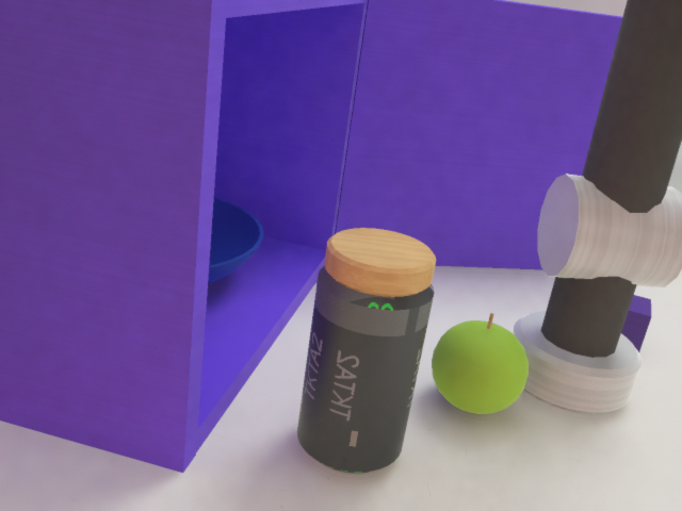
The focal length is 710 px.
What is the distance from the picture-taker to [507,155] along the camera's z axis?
2.084 feet

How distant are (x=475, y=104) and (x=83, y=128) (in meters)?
0.384

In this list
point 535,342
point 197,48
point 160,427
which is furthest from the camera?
point 535,342

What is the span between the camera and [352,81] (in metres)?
0.572

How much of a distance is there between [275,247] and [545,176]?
256mm

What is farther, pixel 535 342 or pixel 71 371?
pixel 535 342

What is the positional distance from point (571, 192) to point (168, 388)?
269 millimetres

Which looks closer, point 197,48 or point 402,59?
point 197,48

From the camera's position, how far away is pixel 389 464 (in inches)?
15.20

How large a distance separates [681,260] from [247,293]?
11.72 inches

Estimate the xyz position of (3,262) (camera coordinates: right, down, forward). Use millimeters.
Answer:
(-166, 3, 347)

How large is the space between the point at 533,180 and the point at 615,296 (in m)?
0.219

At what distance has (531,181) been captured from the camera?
2.135 feet

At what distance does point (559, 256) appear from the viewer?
449 mm

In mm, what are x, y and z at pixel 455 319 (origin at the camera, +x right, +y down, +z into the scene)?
(93, 52, 573)

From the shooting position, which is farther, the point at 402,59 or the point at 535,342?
the point at 402,59

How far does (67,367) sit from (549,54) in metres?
0.461

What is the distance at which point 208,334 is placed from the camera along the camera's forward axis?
46.8cm

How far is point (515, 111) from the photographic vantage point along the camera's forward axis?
0.619m

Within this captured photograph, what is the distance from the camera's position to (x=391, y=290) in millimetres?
338

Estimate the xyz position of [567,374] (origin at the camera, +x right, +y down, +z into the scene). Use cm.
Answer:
(14.7, 7.7, 45.9)

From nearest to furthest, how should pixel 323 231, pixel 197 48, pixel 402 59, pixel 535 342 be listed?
1. pixel 197 48
2. pixel 535 342
3. pixel 402 59
4. pixel 323 231

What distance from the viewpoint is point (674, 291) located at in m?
0.696
